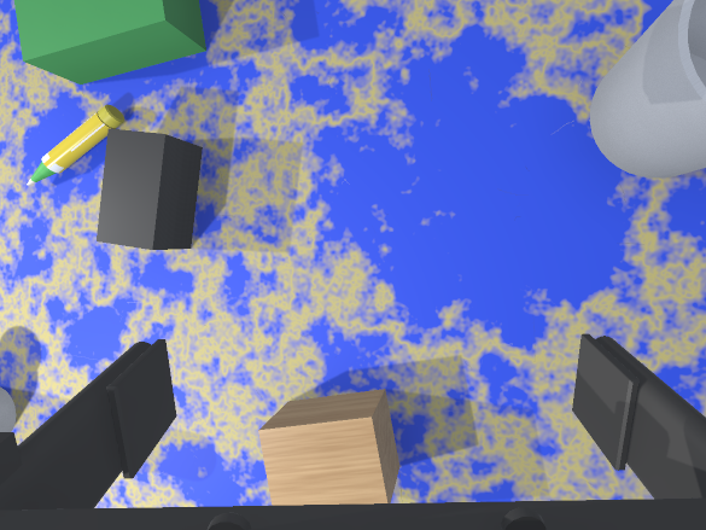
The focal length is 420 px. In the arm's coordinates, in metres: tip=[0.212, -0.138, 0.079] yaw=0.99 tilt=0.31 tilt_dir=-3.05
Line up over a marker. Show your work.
Marker: pixel (77, 143)
Where the gripper would land: (424, 294)
Error right in the image ≈ -0.230 m
Error up in the image ≈ 0.101 m
Image right, in the arm's axes = (cos(yaw), sin(yaw)) = (cos(0.99), sin(0.99)) = (0.549, 0.836)
Image up, in the arm's axes = (-sin(yaw), cos(yaw)) = (-0.836, 0.549)
Move = error right × image right + error up × image up = -0.230 × (0.549, 0.836) + 0.101 × (-0.836, 0.549) = (-0.211, -0.137) m
Goal = tip + move = (0.212, -0.138) + (-0.211, -0.137) = (0.001, -0.275) m
Distance to move = √((-0.211)² + (-0.137)²) = 0.252 m
Lined up before the move (within 0.02 m)? 0.252 ≥ 0.02, so no
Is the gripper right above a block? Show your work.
Block: pixel (331, 450)
Where the gripper would land: (424, 294)
Error right in the image ≈ -0.047 m
Error up in the image ≈ -0.078 m
Image right, in the arm's axes = (cos(yaw), sin(yaw)) = (cos(0.99), sin(0.99)) = (0.549, 0.836)
Image up, in the arm's axes = (-sin(yaw), cos(yaw)) = (-0.836, 0.549)
Move = error right × image right + error up × image up = -0.047 × (0.549, 0.836) + (-0.078) × (-0.836, 0.549) = (0.039, -0.082) m
Goal = tip + move = (0.212, -0.138) + (0.039, -0.082) = (0.251, -0.220) m
Distance to move = √(0.039² + (-0.082)²) = 0.091 m
Lined up (within 0.02 m)? 0.091 ≥ 0.02, so no
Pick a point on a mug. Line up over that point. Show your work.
Mug: pixel (664, 87)
Where the gripper would land: (424, 294)
Error right in the image ≈ 0.096 m
Error up in the image ≈ 0.088 m
Image right, in the arm's axes = (cos(yaw), sin(yaw)) = (cos(0.99), sin(0.99)) = (0.549, 0.836)
Image up, in the arm's axes = (-sin(yaw), cos(yaw)) = (-0.836, 0.549)
Move = error right × image right + error up × image up = 0.096 × (0.549, 0.836) + 0.088 × (-0.836, 0.549) = (-0.021, 0.129) m
Goal = tip + move = (0.212, -0.138) + (-0.021, 0.129) = (0.191, -0.009) m
Distance to move = √((-0.021)² + 0.129²) = 0.131 m
Lined up before the move (within 0.02 m)? 0.131 ≥ 0.02, so no
